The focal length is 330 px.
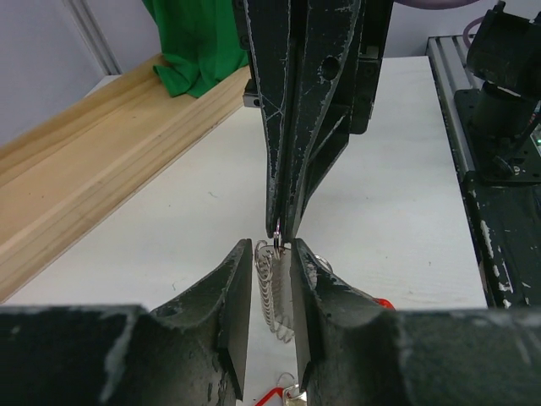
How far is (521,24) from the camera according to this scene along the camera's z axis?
1.046 ft

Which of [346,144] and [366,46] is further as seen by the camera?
[346,144]

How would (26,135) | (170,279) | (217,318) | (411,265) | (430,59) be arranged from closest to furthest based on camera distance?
(217,318), (411,265), (170,279), (26,135), (430,59)

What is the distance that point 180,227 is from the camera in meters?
0.411

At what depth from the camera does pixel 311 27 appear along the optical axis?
129mm

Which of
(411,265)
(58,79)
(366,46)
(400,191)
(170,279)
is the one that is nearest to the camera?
(366,46)

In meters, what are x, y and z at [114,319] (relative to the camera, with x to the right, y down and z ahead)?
(-0.016, 0.012, 0.033)

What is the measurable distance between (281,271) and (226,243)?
0.226 m

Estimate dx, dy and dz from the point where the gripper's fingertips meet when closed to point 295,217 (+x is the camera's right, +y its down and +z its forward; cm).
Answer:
(1.2, -1.2, 0.6)

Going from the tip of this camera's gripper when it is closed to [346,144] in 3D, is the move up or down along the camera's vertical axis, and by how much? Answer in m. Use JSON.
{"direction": "up", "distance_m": 0.053}

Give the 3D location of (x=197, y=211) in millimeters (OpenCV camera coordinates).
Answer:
(-101, 12, 424)

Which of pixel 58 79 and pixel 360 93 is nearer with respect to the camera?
pixel 360 93

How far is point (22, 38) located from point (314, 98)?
28.27 inches

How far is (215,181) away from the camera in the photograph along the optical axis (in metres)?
0.458

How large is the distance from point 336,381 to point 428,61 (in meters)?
0.664

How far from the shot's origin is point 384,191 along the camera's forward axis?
40.0 centimetres

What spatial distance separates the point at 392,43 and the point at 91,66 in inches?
26.68

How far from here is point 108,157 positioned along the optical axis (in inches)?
20.84

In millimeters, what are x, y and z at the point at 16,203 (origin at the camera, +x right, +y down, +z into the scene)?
(-383, 2, 482)

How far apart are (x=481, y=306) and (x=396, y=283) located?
0.243ft

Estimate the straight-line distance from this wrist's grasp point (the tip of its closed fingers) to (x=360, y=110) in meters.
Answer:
0.092

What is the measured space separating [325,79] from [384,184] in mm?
294

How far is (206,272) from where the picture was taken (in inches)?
14.18

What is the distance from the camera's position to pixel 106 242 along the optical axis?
0.412 metres

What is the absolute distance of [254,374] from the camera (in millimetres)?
281

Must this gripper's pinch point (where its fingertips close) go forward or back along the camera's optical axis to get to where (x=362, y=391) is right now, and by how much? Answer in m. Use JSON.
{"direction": "back", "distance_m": 0.108}

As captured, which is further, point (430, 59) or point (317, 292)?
point (430, 59)
